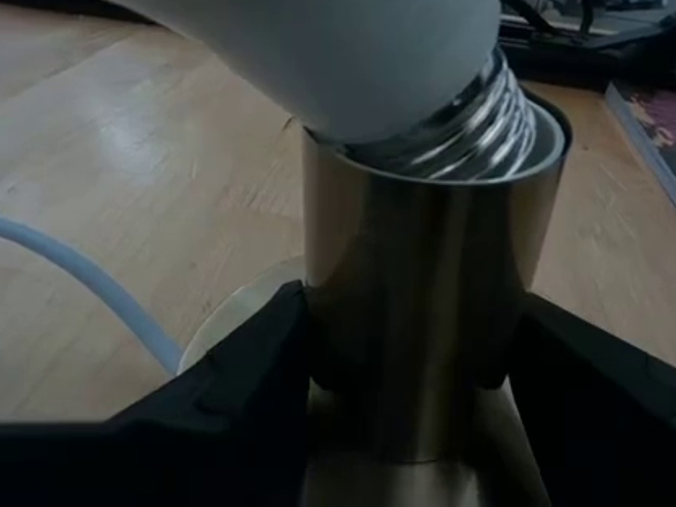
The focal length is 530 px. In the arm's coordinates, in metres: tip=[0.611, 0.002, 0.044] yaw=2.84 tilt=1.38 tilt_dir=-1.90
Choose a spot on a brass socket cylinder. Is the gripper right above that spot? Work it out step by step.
Brass socket cylinder: pixel (423, 248)
Spot straight below the gripper: (388, 415)
Offset right in the picture ≈ -0.006 m (measured in the arm's xy plane; from this camera angle, the point appears right of the landing spot)
Offset up in the picture ≈ -0.028 m (measured in the arm's xy plane; from this camera angle, the point appears above the landing spot)
Picture right, in the arm's axes = (cos(yaw), sin(yaw)) = (cos(2.84), sin(2.84)) = (-0.955, 0.297)
Picture up, in the arm's axes = (-sin(yaw), cos(yaw)) = (-0.297, -0.955)
Move = offset right × picture right + offset up × picture up = -0.006 × (-0.955, 0.297) + (-0.028) × (-0.297, -0.955) = (0.014, 0.025) m
Target = tip + move = (0.611, 0.002) + (0.014, 0.025) = (0.625, 0.027) m
Distance to move = √(0.014² + 0.025²) = 0.029 m
Lined up (within 0.02 m)? 0.029 ≥ 0.02, so no
